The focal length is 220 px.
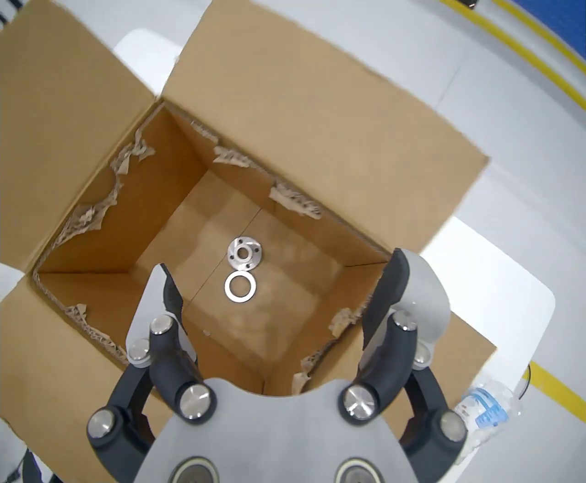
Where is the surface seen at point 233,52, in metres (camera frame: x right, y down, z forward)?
(-0.051, -0.193, 0.209)

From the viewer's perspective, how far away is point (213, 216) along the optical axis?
0.375 meters

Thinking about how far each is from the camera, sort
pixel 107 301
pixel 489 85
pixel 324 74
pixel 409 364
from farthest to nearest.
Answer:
pixel 489 85 → pixel 107 301 → pixel 324 74 → pixel 409 364

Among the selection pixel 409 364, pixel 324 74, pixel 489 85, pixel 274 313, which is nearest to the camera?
pixel 409 364

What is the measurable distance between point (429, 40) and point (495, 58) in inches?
15.49

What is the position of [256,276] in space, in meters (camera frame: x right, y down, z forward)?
(-0.048, 0.050, 0.368)

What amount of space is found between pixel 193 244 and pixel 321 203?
0.815 feet

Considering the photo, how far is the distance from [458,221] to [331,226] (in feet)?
0.955

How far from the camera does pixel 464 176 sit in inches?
7.54

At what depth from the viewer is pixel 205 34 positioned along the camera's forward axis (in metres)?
0.210

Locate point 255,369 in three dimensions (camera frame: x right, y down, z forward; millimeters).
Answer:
(-47, 193, 355)

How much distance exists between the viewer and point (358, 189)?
0.206 meters

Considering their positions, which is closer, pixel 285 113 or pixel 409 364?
pixel 409 364

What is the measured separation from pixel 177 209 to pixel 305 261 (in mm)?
233

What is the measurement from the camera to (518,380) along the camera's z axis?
0.352 meters

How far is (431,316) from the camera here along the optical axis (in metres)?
0.080

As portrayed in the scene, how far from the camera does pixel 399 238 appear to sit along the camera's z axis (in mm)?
202

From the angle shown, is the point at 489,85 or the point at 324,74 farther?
the point at 489,85

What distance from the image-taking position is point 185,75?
0.714ft

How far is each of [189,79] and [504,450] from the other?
1606mm

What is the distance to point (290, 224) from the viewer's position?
356mm

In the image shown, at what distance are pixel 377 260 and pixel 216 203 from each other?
0.271 m

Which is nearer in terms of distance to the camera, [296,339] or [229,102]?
[229,102]
